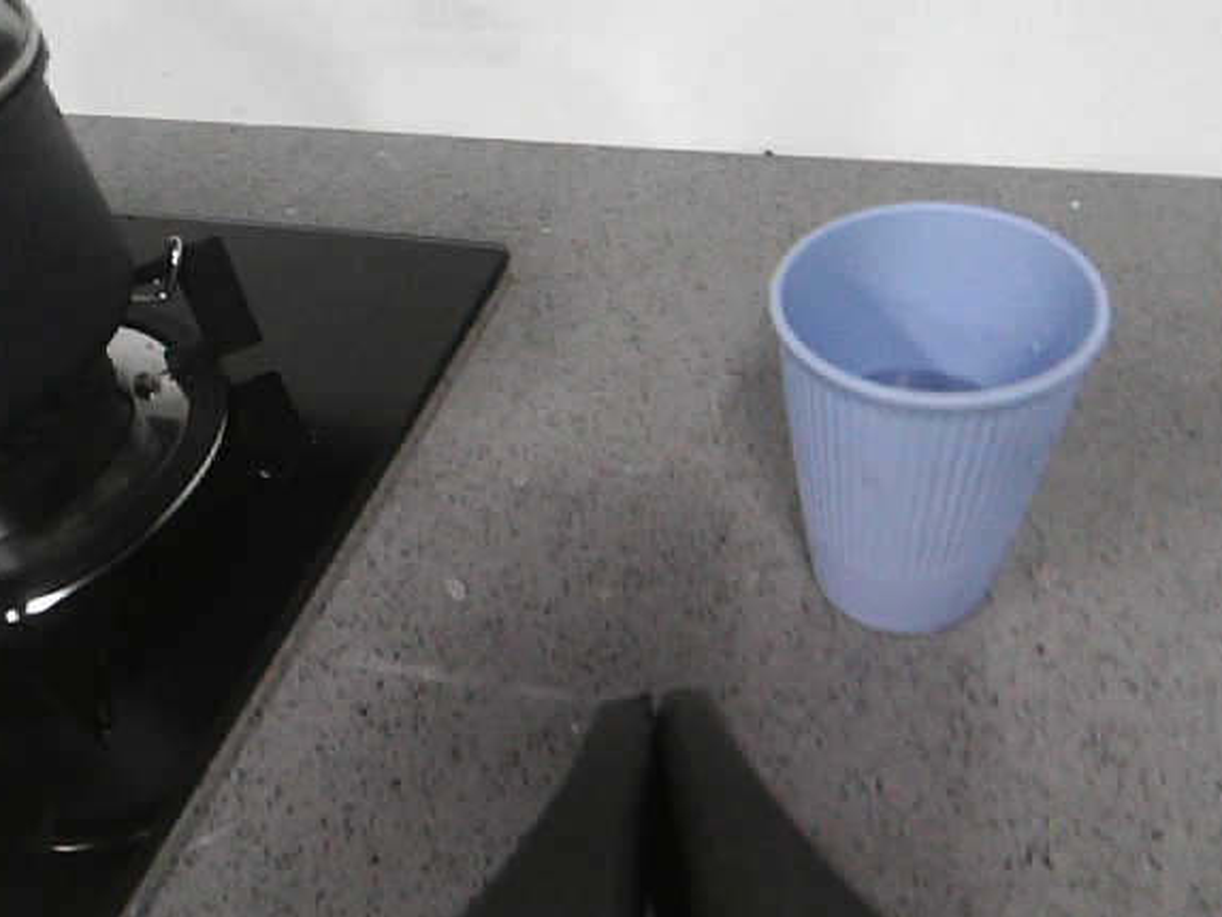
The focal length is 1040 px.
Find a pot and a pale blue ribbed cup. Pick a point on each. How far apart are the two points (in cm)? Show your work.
Pot: at (52, 256), depth ≈ 31.4 cm
Pale blue ribbed cup: at (943, 329), depth ≈ 31.3 cm
Offset in the image plane ≈ 26.7 cm
Depth offset = 31.4 - 31.3 = 0.1 cm
Total distance = √(offset in the image plane² + depth offset²) = √(26.7² + 0.1²) = 26.7 cm
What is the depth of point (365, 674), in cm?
32.8
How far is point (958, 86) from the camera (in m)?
0.475
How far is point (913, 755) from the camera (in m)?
0.294
